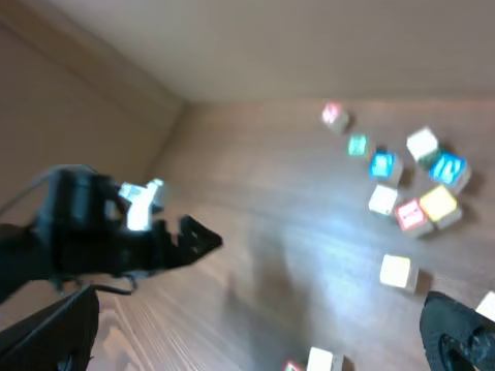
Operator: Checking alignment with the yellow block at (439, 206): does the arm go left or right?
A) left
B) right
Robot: B)
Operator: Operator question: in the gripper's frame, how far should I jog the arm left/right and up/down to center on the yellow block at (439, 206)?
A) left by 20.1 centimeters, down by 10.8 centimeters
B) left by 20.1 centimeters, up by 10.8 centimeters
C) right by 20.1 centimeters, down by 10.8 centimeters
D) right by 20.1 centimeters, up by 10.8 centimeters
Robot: C)
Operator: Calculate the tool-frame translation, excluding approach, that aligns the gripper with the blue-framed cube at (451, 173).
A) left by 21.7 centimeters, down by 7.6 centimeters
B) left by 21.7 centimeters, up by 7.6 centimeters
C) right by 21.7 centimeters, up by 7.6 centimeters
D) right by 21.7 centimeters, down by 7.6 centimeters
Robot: D)
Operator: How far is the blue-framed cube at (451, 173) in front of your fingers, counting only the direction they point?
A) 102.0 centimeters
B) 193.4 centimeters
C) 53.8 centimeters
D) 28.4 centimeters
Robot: D)
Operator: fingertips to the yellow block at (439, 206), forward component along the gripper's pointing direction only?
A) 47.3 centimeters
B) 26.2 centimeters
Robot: B)
